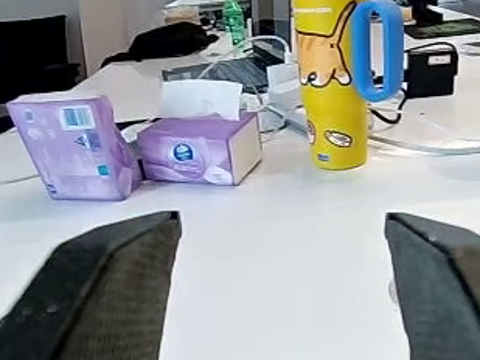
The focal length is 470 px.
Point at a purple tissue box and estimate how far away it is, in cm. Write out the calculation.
Location: (78, 151)
Opposite edges: (53, 94), (100, 199)
Span in the image = sqrt((100 - 53)^2 + (199 - 94)^2) = 115 px
Real span ≈ 12.2 cm
Depth = focal length * real span / span in the image = 470 * 12.2 / 115 = 49.9 cm
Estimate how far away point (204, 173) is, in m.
0.540
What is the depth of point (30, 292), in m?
0.064
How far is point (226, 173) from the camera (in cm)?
53.1
